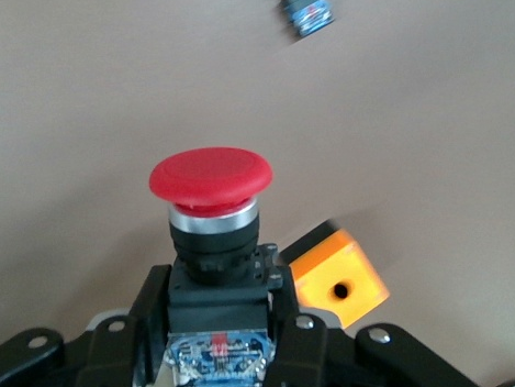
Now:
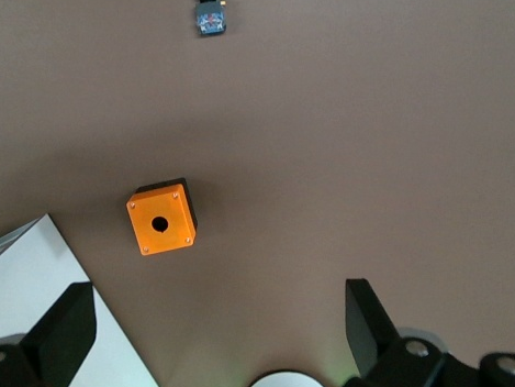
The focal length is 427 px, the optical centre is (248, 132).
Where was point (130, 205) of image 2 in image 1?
[298, 283]
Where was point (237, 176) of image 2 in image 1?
[391, 191]
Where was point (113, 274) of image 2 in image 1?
hidden
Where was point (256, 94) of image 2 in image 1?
[384, 84]
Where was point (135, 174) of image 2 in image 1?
[271, 240]
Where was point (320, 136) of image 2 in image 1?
[469, 106]
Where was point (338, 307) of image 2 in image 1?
out of view
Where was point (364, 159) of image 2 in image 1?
out of view
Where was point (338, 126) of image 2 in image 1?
[486, 86]
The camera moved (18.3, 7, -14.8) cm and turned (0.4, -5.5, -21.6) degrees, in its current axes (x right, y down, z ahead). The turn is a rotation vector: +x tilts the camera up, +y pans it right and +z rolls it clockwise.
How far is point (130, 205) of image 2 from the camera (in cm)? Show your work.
Match in image 1: (298, 283)
Lens distortion: small
Without the rotation = (298, 283) rotated by (-0.4, 5.5, 21.6) degrees = (278, 303)
Disparity in x = 278 - 130 = 148 px
Pixels from centre = 278 - 248 = 30 px
Depth = (focal length × move right - pixels from centre × move ahead) / disparity = (427 × 18.3 - 30 × (-14.8)) / 148 = (7814.1 - (-444)) / 148 = 8258.1 / 148 = 55.8 cm
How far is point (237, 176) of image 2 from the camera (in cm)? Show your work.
Match in image 1: (391, 191)
Lens distortion: small
Without the rotation = (391, 191) rotated by (-0.4, 5.5, 21.6) degrees = (403, 254)
Disparity in x = 403 - 237 = 166 px
Pixels from centre = 403 - 248 = 155 px
Depth = (focal length × move right - pixels from centre × move ahead) / disparity = (427 × 18.3 - 155 × (-14.8)) / 166 = (7814.1 - (-2294)) / 166 = 10108.1 / 166 = 60.9 cm
